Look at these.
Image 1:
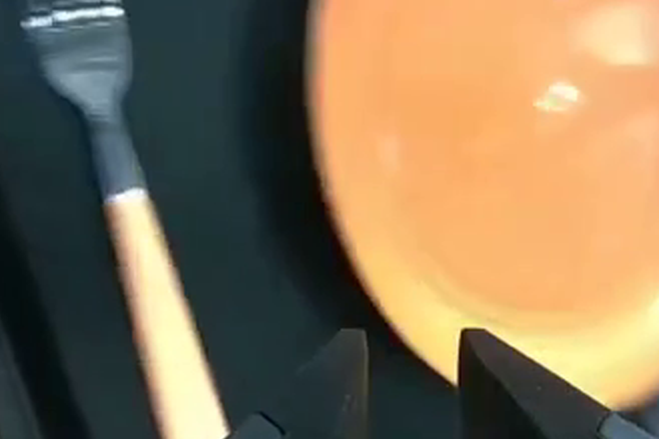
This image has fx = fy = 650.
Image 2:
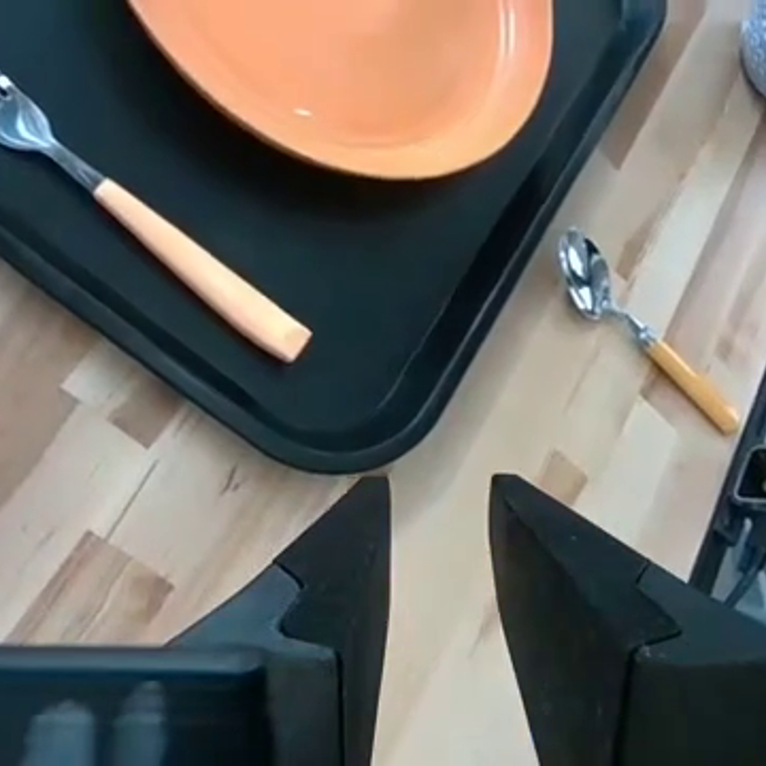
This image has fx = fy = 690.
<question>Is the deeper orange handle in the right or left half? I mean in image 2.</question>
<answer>right</answer>
